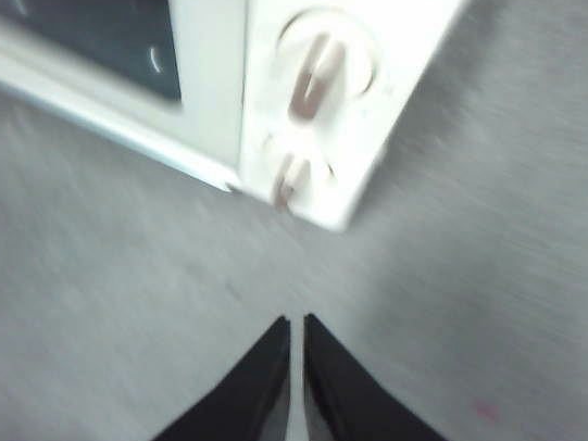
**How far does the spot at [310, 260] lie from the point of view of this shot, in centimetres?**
Close to 30.7 cm.

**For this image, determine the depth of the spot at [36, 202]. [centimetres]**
Looks like 29.6 cm.

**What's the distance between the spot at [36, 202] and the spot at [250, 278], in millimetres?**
137 mm or so.

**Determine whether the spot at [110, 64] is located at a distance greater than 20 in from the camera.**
no

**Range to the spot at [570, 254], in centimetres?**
The camera is 33.3 cm from the spot at [570, 254].

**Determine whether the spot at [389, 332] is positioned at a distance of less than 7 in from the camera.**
no

